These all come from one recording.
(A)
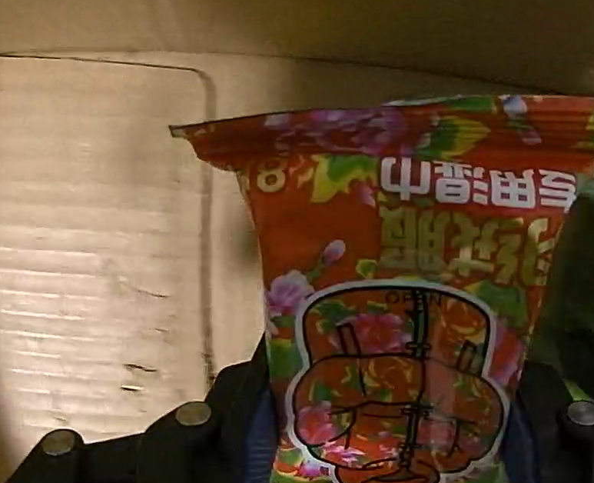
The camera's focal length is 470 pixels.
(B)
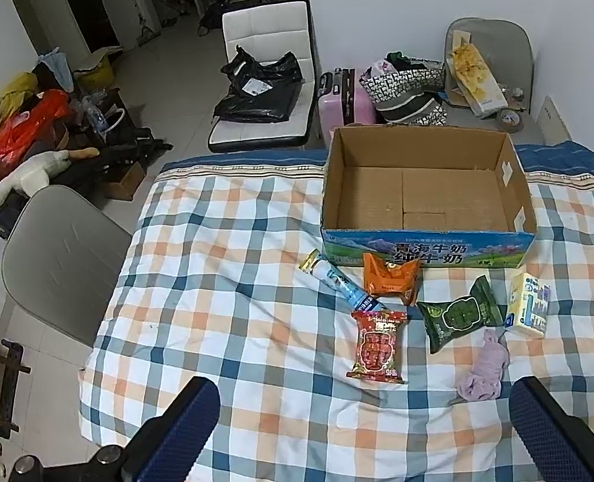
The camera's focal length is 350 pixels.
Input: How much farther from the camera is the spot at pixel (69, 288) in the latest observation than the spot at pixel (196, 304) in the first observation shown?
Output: 80.0 centimetres.
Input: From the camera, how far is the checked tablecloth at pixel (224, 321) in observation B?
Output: 64.1 centimetres.
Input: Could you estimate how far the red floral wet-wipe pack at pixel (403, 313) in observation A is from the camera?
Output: 8.1 centimetres.
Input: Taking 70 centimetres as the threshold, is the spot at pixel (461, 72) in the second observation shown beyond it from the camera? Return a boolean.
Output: True
